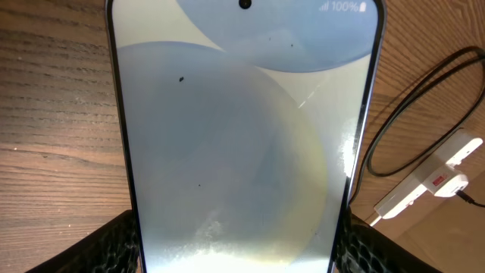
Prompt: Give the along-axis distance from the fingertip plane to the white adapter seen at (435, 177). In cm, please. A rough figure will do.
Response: 26 centimeters

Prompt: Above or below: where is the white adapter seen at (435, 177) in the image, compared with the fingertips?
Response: above

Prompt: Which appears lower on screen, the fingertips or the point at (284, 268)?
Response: the point at (284, 268)

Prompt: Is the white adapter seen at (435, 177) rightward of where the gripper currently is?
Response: yes

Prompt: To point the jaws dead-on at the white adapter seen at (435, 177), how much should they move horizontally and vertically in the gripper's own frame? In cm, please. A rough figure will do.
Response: 31 centimeters to the right / 16 centimeters down

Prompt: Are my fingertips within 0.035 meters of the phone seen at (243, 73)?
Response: no

